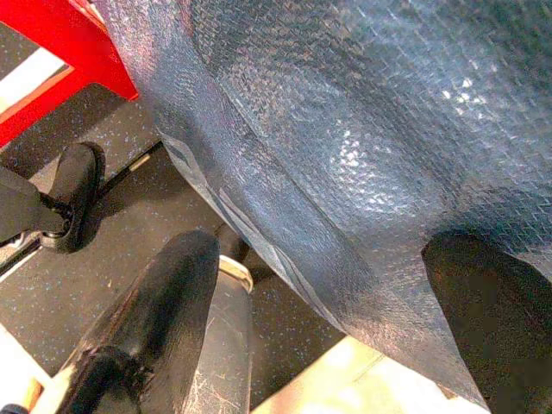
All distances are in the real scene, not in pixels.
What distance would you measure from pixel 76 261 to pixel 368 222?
63.1 centimetres

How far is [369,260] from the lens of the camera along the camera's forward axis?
0.422ft

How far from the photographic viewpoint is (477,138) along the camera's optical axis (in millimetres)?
72

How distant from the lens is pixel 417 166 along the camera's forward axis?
8.9cm

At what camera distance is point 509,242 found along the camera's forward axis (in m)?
0.088

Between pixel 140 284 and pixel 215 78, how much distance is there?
8.6 centimetres

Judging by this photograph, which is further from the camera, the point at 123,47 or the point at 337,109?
the point at 123,47

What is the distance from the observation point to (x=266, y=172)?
0.505 feet

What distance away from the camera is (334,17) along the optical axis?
7.2 centimetres

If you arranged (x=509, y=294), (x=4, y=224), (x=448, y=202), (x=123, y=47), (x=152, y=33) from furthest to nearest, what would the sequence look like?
(x=4, y=224) > (x=123, y=47) > (x=152, y=33) > (x=448, y=202) > (x=509, y=294)

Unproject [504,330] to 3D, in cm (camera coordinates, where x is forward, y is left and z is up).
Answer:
(6.9, -4.5, -2.5)

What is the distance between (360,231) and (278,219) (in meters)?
0.067

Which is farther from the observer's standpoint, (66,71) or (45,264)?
(45,264)

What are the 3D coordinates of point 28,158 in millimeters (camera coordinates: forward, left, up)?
(604, 430, 78)

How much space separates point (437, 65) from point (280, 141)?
0.056 metres

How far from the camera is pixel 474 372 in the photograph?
7.9 cm

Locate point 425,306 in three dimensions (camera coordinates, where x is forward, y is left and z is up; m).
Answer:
(0.126, -0.054, -0.038)

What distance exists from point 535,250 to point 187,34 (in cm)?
12.4

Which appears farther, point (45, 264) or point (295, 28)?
point (45, 264)

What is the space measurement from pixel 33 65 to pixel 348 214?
27.32 inches

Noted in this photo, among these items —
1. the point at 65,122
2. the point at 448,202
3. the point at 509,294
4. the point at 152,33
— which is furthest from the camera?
the point at 65,122

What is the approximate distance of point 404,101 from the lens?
0.248ft

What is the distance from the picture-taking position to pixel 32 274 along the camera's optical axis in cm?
60.7
